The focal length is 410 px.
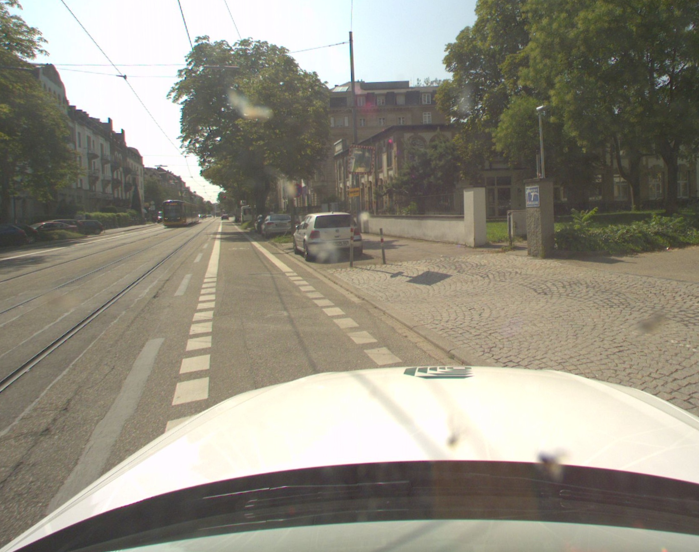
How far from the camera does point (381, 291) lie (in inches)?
304

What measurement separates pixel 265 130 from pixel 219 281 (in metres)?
11.8

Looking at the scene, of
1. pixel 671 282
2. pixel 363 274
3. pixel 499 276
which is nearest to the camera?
pixel 671 282

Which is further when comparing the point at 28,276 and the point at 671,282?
the point at 28,276

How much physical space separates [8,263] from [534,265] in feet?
61.3

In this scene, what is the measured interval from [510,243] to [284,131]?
552 inches

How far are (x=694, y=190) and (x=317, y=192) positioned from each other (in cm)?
4788

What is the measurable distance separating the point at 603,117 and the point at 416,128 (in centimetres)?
2046

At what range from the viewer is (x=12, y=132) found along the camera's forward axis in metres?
30.3

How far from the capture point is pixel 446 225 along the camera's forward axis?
1419 centimetres

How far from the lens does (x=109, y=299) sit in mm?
8737

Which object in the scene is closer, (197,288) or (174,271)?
(197,288)

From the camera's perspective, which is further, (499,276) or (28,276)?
(28,276)

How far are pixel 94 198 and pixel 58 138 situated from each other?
148 feet

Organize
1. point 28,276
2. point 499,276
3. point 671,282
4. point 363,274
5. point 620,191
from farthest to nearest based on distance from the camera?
point 620,191
point 28,276
point 363,274
point 499,276
point 671,282

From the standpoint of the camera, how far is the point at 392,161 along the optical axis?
34709mm

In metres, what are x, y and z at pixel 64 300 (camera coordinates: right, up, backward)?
(-4.89, -0.33, -8.68)

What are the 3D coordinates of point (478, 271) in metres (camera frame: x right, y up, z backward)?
(2.83, 0.07, -8.74)

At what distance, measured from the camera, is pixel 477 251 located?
1131cm

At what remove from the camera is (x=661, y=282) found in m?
6.03

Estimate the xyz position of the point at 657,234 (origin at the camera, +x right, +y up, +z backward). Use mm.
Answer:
(8161, 973, -9612)

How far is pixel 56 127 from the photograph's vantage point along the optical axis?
31.3m

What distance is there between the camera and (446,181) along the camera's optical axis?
25.3 metres
